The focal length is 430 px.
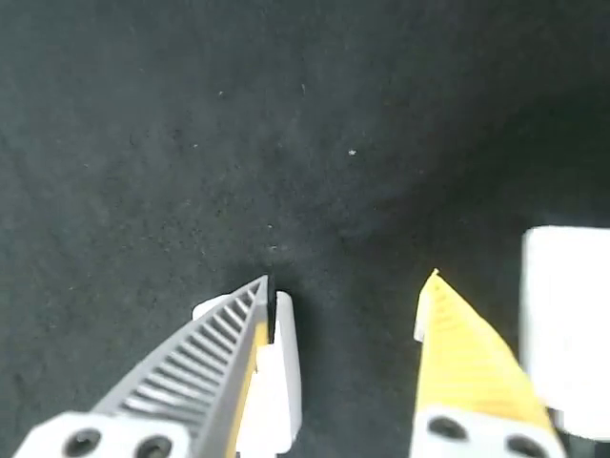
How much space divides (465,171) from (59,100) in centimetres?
15.9

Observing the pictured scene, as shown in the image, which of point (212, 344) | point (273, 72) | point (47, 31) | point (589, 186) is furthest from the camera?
point (47, 31)

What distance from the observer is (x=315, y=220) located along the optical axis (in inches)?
5.99

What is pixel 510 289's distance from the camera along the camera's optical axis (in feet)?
0.450

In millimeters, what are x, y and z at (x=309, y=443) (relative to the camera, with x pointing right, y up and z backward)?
(5, -78, -154)

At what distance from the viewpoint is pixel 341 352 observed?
151 millimetres

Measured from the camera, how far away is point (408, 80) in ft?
0.472

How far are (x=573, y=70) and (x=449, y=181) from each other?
0.049 metres

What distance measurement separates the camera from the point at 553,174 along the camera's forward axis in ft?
0.439

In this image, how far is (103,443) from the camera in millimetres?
69

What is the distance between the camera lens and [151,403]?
81 millimetres

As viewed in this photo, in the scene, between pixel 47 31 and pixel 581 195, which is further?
pixel 47 31

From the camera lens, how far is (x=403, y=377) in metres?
0.146

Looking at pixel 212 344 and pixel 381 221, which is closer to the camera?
pixel 212 344

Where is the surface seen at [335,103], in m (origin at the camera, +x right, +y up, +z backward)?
(0.014, 0.041, -0.150)

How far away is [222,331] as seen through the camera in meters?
0.104

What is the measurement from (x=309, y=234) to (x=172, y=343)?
6.9 cm

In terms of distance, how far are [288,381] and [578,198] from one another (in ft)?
0.346

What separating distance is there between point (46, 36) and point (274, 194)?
4.64 inches

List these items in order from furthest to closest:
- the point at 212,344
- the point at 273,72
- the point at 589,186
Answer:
the point at 273,72, the point at 589,186, the point at 212,344

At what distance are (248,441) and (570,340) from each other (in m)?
0.098

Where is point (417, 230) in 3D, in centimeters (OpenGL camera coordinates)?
(4.1, -0.2, -14.4)
